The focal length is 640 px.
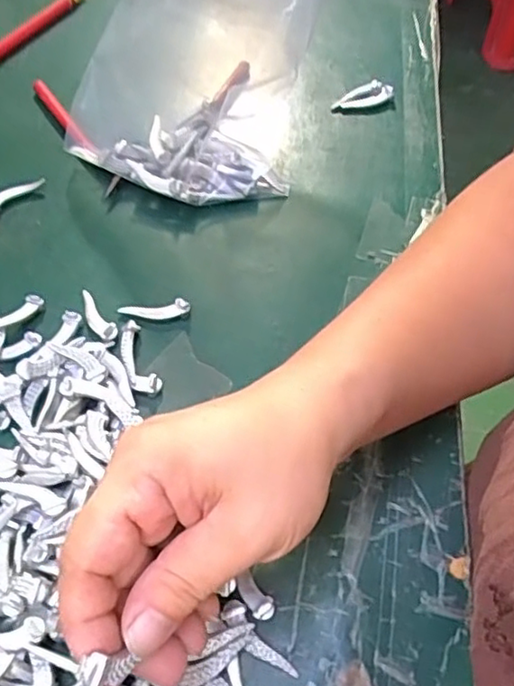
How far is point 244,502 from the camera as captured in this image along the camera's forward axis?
20.2 cm

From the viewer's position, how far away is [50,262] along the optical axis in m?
0.380

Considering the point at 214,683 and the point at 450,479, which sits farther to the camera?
the point at 450,479

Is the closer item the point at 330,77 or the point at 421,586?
the point at 421,586

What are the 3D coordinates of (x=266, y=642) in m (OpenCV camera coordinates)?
(0.004, 0.122, 0.256)

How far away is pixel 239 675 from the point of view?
0.250 m

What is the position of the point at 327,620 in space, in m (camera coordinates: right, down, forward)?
(0.029, 0.115, 0.260)

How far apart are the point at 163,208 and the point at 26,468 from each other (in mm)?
180

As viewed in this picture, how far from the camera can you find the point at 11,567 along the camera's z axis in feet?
0.891

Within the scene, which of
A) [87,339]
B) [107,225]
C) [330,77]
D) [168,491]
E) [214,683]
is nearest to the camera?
[168,491]

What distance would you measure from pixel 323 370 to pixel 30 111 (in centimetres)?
33.5

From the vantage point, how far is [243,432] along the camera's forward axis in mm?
209

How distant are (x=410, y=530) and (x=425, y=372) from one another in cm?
7.7

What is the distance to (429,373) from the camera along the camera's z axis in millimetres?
257

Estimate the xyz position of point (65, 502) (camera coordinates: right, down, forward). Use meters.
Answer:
(-0.084, 0.070, 0.278)

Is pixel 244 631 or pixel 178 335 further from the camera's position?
pixel 178 335

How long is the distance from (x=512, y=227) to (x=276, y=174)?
0.547ft

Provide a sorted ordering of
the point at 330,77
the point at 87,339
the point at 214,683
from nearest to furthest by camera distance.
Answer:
1. the point at 214,683
2. the point at 87,339
3. the point at 330,77

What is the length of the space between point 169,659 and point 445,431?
0.549 ft

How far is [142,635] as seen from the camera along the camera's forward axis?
0.653ft

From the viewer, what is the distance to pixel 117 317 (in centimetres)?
35.4

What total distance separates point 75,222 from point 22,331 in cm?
8.5

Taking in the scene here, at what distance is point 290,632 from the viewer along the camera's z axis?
0.260m
